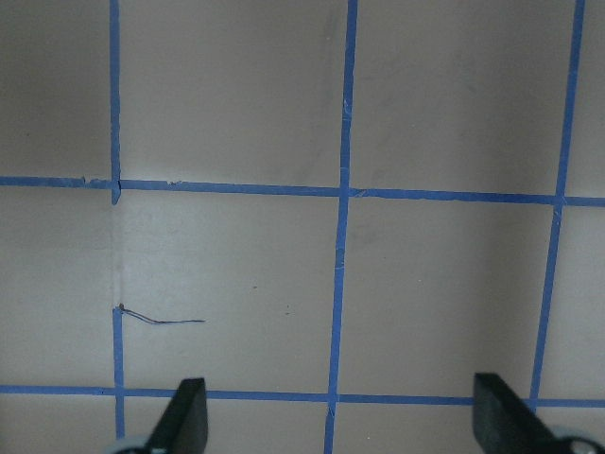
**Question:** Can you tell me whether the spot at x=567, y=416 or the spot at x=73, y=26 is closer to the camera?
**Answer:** spot at x=73, y=26

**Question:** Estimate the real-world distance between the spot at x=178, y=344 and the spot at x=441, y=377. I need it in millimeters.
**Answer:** 308

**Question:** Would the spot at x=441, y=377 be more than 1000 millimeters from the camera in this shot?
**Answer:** No.

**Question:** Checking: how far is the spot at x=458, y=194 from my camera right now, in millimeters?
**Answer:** 482

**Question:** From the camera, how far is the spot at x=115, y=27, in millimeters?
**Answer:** 450

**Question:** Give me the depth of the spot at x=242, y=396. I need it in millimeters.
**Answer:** 512

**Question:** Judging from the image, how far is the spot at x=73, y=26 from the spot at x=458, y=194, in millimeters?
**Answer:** 442

